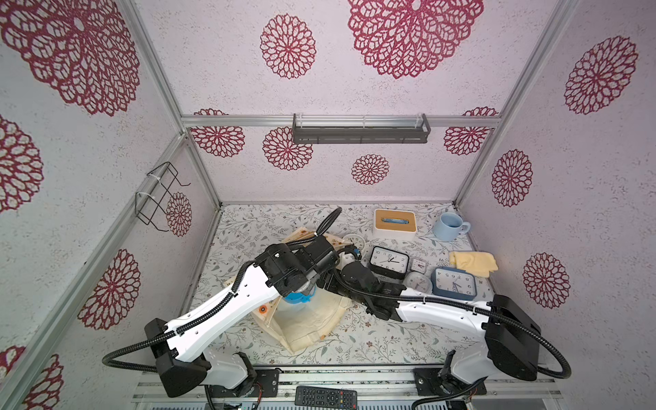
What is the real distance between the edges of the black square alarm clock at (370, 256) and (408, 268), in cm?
15.1
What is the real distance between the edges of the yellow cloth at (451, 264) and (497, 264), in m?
0.179
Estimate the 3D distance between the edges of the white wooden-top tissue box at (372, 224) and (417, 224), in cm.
19.0
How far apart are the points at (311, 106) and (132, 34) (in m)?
0.542
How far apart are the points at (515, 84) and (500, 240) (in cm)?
55.0
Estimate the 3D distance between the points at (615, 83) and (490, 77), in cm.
33.0
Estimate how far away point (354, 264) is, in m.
0.621
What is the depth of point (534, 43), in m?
0.772
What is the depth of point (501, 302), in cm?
46.0
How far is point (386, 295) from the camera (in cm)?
59.9
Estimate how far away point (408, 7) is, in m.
0.708
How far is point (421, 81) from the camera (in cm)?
85.6
